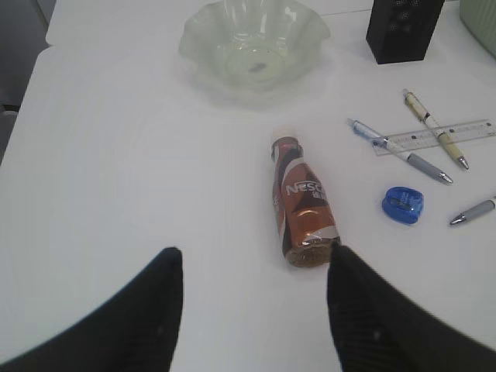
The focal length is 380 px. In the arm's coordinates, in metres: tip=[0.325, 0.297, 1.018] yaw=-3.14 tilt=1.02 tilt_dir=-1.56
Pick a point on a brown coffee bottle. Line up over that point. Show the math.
Brown coffee bottle: pixel (305, 220)
Going straight down, the gripper lands: below the picture
Gap right in the picture: about 0.047 m
Gap up in the picture: about 0.138 m
Picture right, in the arm's axes = (cos(yaw), sin(yaw)) = (cos(-3.14), sin(-3.14)) = (-1.000, -0.002)
Picture up, in the arm's axes = (-sin(yaw), cos(yaw)) = (0.002, -1.000)
Move = gap right * picture right + gap up * picture up = 0.047 * (-1.000, -0.002) + 0.138 * (0.002, -1.000) = (-0.047, -0.138) m
Goal = tip + move = (0.325, 0.297) + (-0.047, -0.138) = (0.278, 0.159) m
Distance to move = sqrt((-0.047)^2 + (-0.138)^2) = 0.146 m
Lined up before moving (within 0.02 m)? 0.146 >= 0.02, so no
